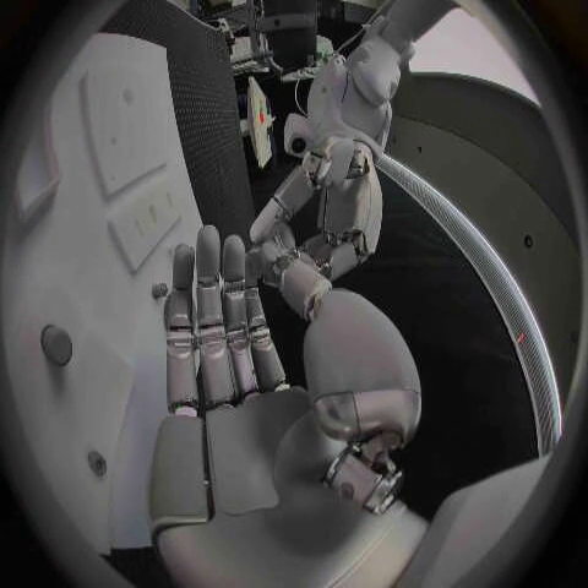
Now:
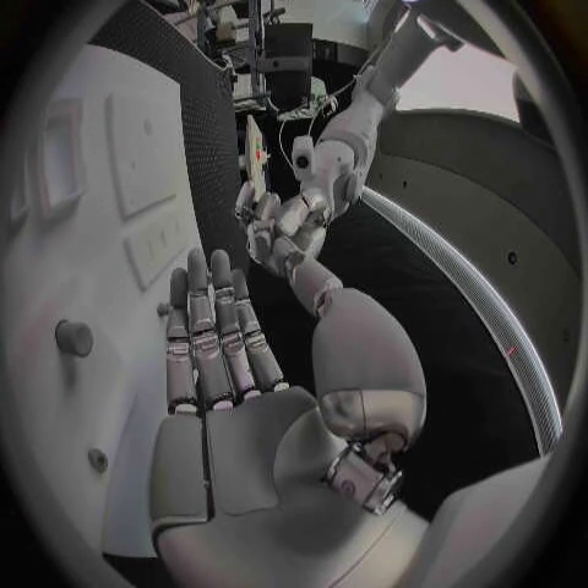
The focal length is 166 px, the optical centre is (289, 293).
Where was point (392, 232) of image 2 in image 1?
[405, 199]
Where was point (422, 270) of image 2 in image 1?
[435, 241]
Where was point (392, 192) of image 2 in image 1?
[406, 158]
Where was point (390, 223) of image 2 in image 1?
[403, 190]
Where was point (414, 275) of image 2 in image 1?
[428, 245]
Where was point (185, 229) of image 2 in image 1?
[179, 201]
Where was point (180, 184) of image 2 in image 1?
[171, 152]
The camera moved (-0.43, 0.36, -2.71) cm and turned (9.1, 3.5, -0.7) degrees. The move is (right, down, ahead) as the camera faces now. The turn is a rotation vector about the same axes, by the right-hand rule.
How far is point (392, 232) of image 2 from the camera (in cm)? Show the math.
Match in image 1: (405, 199)
Lens distortion: too large to triangulate
Depth ≈ 182.7 cm
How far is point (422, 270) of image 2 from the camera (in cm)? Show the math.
Match in image 1: (435, 241)
Lens distortion: too large to triangulate
Depth ≈ 131.6 cm
